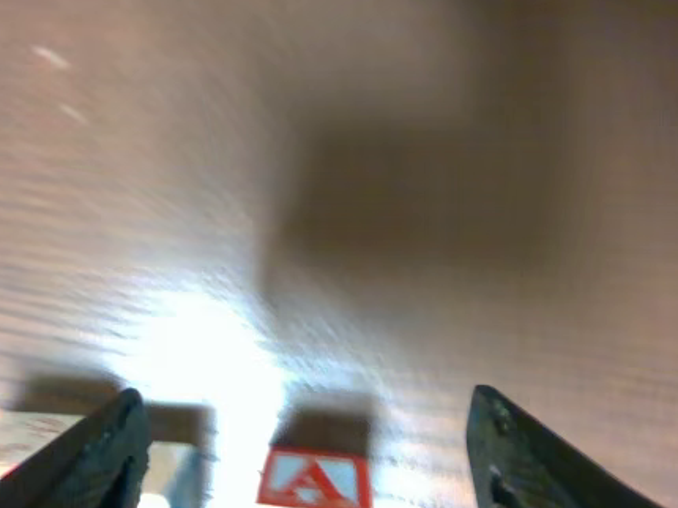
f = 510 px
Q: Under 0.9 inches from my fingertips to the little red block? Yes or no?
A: No
